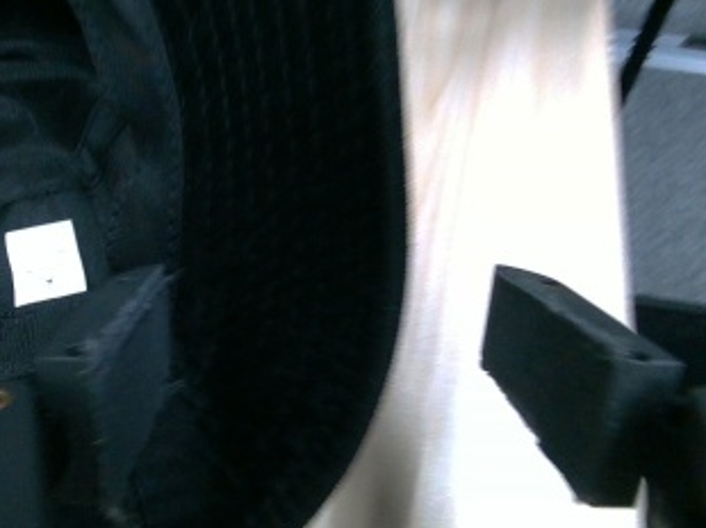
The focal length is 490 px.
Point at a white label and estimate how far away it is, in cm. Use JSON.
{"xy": [46, 265], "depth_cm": 16.0}
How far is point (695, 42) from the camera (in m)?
1.15
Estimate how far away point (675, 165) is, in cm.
99.0
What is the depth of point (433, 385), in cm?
14.3
